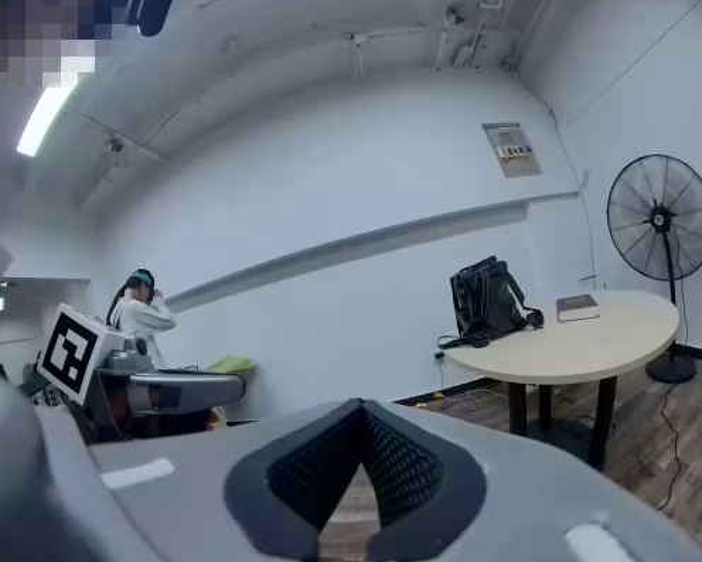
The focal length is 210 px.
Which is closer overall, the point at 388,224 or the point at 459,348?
the point at 459,348

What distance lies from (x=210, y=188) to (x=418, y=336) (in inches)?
88.20

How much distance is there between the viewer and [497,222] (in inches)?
61.39

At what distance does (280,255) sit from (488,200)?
166.7 cm

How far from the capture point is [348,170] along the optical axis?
1581 millimetres

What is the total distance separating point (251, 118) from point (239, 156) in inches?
17.47

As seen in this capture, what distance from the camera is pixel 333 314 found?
5.457ft

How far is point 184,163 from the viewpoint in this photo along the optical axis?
180.3cm

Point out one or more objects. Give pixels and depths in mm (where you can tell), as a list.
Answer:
- wall notice [517,149]: 1443 mm
- person [137,313]

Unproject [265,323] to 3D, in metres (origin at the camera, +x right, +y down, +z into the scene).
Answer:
(-0.721, 0.349, 1.718)

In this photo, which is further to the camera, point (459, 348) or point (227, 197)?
point (227, 197)

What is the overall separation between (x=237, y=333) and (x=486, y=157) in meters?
2.58

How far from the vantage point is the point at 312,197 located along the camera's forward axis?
5.269ft

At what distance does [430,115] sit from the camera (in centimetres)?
152.2

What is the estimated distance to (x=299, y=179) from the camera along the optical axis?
5.335 ft

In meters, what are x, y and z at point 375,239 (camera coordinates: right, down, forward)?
(0.192, -0.323, 1.658)

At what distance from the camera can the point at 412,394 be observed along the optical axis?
5.181ft
